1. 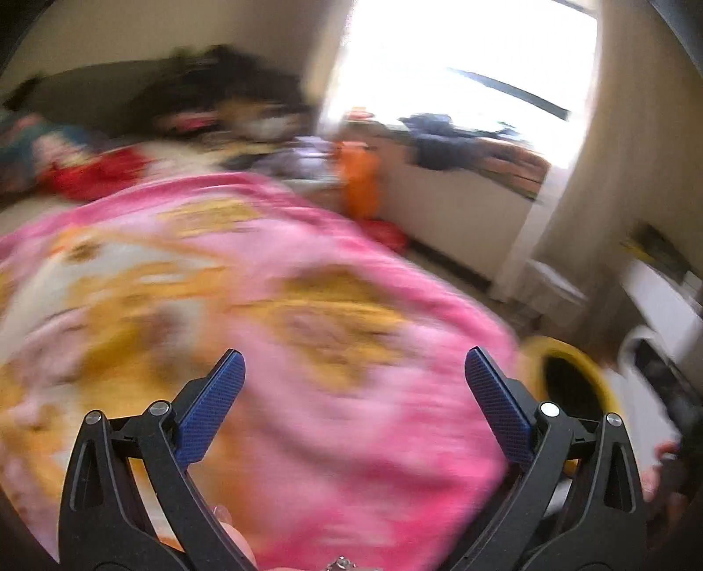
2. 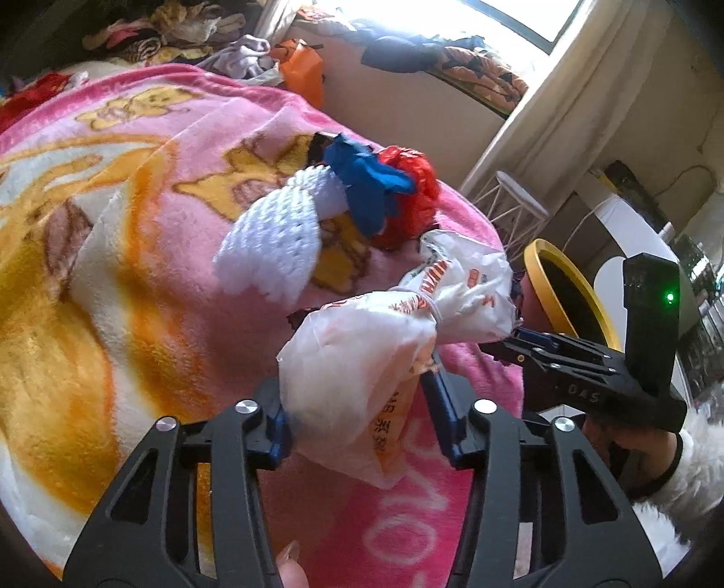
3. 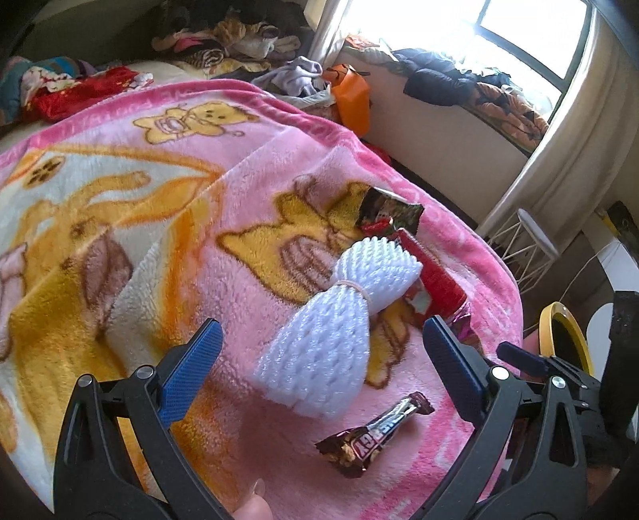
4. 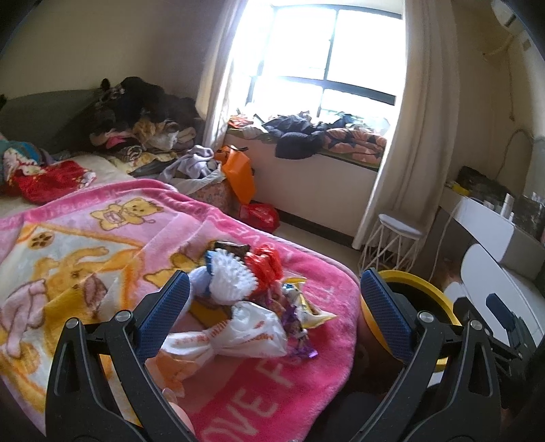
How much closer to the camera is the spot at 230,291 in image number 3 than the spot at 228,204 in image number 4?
149.7cm
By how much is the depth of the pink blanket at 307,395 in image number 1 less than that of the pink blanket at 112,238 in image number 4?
13.5cm
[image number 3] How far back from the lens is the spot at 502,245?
101.1cm
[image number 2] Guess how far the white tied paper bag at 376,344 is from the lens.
8.4cm
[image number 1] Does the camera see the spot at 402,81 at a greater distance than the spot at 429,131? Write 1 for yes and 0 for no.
1
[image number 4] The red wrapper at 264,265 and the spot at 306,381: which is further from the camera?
The red wrapper at 264,265
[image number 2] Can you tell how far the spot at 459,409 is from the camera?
7.8cm
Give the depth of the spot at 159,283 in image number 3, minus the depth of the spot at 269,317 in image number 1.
-17.4cm
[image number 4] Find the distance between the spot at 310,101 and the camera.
209.7cm
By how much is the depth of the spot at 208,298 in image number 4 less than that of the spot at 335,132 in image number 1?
141.1cm
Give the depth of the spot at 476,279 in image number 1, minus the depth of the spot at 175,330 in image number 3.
145.1cm
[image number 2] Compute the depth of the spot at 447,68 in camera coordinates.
104.9cm
